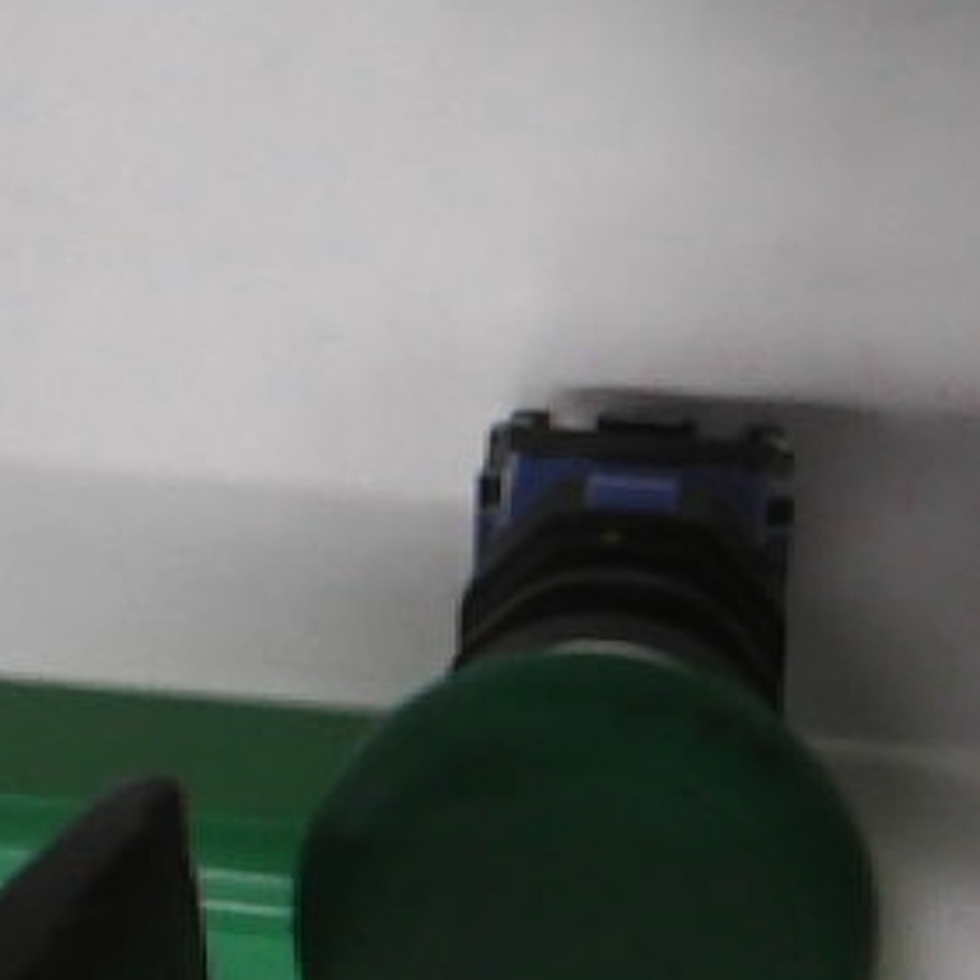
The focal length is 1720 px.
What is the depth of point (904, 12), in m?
0.175
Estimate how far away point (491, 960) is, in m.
0.114
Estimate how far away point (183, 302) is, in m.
0.183
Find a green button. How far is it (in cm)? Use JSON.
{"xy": [589, 880], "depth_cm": 11.3}
